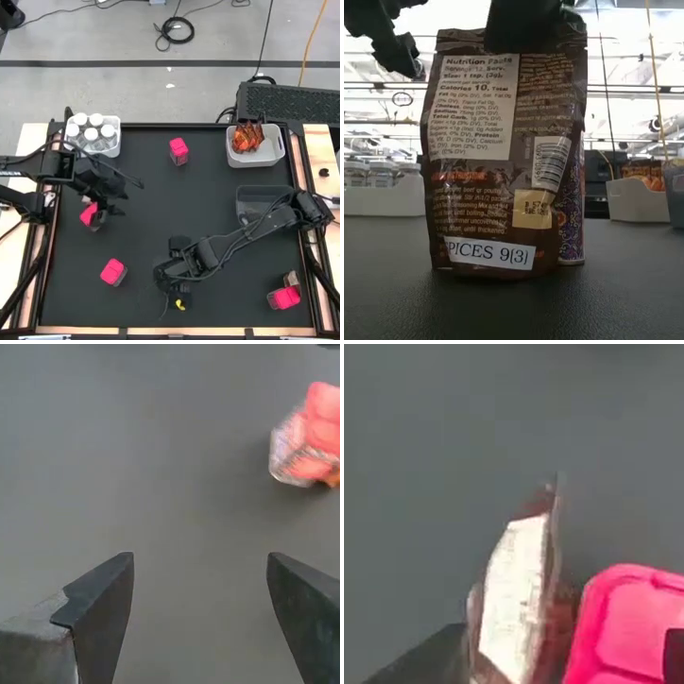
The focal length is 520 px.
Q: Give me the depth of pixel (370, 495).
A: It's 22.4 centimetres away.
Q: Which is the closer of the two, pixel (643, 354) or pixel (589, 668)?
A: That would be pixel (589, 668).
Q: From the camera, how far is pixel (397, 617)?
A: I'd say 21.5 centimetres.
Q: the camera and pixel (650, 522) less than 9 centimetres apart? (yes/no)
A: No
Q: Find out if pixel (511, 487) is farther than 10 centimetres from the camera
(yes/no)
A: Yes
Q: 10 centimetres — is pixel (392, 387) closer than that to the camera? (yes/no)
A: No
